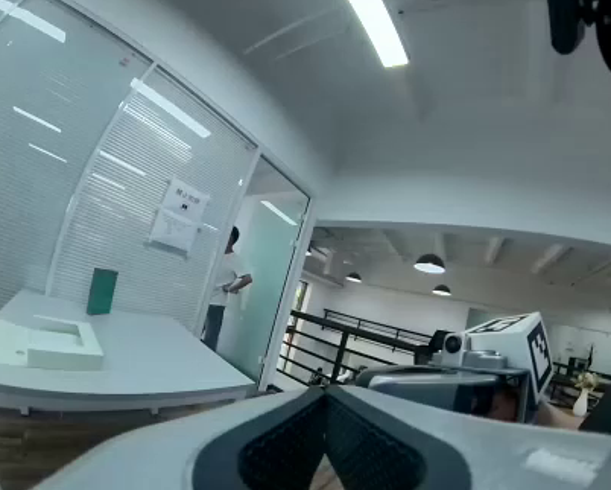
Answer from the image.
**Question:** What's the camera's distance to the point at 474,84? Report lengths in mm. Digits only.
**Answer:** 1755

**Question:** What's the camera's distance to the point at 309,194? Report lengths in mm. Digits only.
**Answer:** 2770

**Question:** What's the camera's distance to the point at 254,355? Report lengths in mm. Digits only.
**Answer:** 2418

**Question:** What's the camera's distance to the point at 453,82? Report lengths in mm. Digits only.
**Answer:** 1859

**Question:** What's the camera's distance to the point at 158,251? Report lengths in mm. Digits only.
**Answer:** 1504

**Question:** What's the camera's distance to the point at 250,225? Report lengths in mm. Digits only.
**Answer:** 2478

